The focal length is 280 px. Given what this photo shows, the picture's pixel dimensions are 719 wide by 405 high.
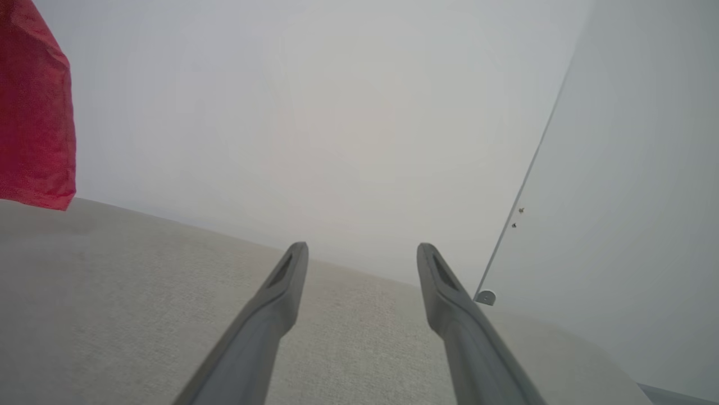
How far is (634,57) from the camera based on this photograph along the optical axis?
0.452 meters

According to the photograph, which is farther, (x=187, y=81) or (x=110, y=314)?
(x=187, y=81)

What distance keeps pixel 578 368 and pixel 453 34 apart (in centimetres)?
52.9

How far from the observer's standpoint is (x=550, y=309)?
627 mm

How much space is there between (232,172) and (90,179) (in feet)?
1.256

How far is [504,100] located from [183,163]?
2.180ft

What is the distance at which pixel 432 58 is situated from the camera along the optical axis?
1.605 feet

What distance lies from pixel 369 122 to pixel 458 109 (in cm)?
16.6

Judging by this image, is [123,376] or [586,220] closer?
[123,376]

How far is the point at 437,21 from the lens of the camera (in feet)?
1.544

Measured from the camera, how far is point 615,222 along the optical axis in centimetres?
55.4

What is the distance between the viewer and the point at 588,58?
460 mm

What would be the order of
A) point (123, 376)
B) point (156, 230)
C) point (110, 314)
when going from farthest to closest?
point (156, 230) > point (110, 314) > point (123, 376)

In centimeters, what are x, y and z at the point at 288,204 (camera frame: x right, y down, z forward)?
(-15.3, 0.5, 61.0)

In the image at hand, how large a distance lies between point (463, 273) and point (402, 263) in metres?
0.133

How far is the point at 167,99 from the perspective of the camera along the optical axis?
1.889ft

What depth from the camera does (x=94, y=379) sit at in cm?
21.2

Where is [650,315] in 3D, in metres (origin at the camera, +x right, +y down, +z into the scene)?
(0.665, 0.257, 0.604)

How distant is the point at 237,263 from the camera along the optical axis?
1.319 feet

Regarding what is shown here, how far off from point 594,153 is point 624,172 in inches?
3.02

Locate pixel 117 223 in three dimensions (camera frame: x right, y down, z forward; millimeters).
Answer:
(-395, 35, 447)

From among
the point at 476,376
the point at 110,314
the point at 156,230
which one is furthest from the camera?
the point at 156,230

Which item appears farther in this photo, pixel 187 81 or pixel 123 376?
pixel 187 81
